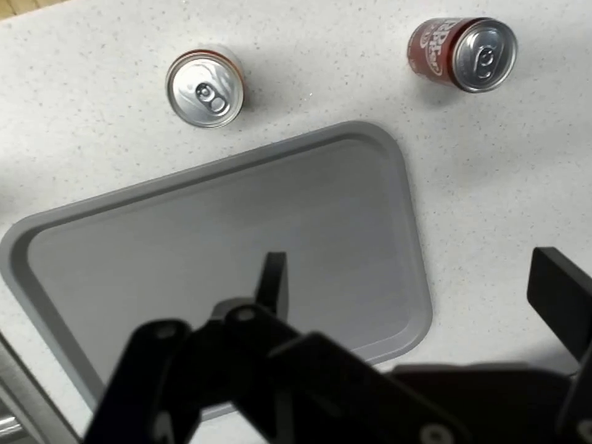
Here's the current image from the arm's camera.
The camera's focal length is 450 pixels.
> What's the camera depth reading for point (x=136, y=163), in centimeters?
44.5 cm
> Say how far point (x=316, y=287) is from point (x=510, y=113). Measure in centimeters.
28.6 cm
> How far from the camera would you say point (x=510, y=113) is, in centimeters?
46.8 cm
